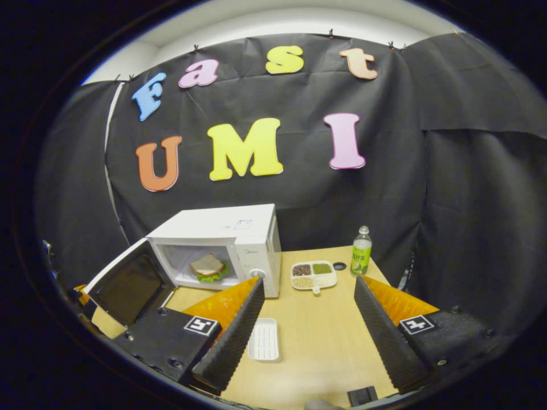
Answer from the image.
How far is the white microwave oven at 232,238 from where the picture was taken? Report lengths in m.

Approximately 0.461 meters.

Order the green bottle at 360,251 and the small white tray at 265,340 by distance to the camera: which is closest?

Looks like the small white tray.

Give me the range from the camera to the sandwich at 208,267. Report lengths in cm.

About 58.7 centimeters from the camera.

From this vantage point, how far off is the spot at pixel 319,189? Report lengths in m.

Close to 0.808 meters.

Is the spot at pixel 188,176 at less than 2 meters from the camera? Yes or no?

yes

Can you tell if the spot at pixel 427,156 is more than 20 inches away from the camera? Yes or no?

yes

